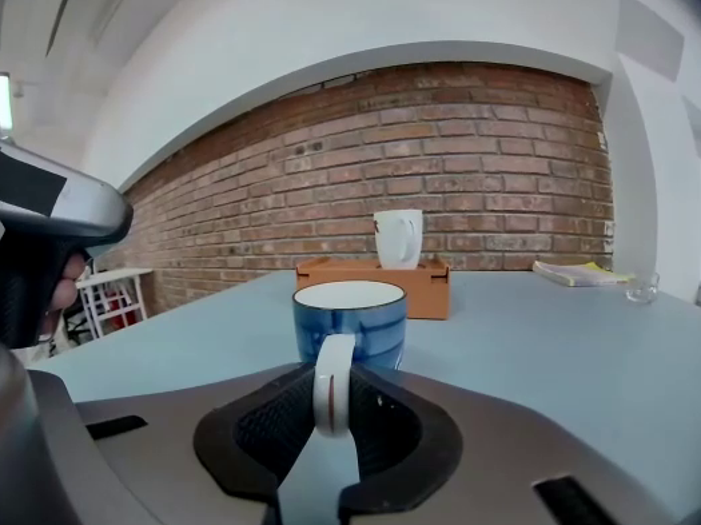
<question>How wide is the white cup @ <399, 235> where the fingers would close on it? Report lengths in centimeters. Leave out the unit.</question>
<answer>6.8</answer>
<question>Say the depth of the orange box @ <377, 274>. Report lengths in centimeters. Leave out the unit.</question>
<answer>28.4</answer>
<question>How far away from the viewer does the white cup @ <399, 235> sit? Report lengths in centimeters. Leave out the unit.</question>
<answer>27.3</answer>
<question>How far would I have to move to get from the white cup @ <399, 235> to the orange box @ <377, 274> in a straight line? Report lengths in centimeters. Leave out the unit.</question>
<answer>6.4</answer>
